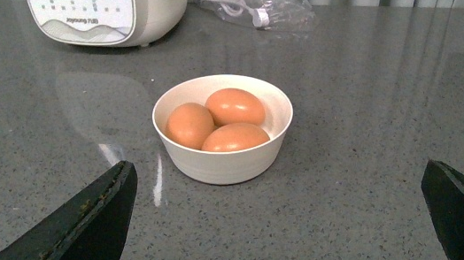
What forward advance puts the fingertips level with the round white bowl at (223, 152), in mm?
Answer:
123 millimeters.
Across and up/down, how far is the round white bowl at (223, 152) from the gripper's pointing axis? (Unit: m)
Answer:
Left by 0.023 meters, down by 0.096 meters.
